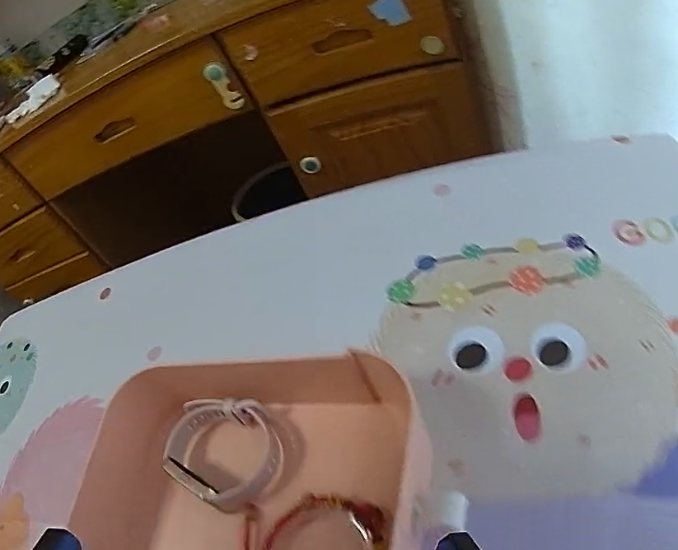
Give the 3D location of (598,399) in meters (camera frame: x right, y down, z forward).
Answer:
(0.131, 0.053, 0.223)

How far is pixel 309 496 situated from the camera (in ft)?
0.745

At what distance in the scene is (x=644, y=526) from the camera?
0.575 feet

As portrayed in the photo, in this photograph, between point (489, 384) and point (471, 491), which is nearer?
point (471, 491)

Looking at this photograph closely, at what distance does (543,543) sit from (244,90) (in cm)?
76.7

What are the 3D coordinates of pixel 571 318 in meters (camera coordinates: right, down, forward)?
(0.128, 0.017, 0.258)

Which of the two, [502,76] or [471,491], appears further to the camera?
[502,76]

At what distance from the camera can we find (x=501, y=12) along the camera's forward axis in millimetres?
403

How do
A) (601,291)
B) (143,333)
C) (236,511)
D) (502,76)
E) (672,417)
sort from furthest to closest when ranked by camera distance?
(502,76), (143,333), (601,291), (236,511), (672,417)

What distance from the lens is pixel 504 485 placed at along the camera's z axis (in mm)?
211

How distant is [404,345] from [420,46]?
23.73 inches

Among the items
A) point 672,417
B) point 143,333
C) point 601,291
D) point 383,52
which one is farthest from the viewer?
point 383,52

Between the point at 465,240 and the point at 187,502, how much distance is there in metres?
0.233

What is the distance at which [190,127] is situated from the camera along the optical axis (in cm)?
82.9

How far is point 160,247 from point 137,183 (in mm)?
185

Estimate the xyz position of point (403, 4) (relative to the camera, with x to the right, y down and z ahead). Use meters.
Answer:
(0.108, -0.408, 0.673)

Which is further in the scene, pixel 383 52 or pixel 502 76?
pixel 383 52

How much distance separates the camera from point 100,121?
0.804 meters

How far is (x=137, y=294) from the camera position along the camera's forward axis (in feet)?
1.313

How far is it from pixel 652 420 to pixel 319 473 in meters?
0.174

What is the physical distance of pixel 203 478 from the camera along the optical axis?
0.849 feet

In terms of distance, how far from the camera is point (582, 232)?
295 millimetres

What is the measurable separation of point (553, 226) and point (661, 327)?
0.096 m
